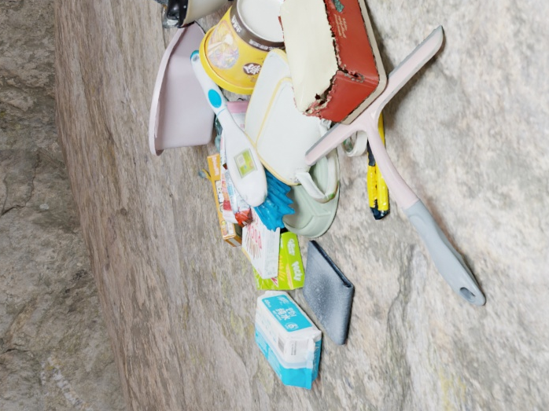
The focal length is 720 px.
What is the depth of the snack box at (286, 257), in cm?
114.8
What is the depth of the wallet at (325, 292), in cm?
100.1
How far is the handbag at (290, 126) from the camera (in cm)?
91.3
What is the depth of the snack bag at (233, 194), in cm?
110.9
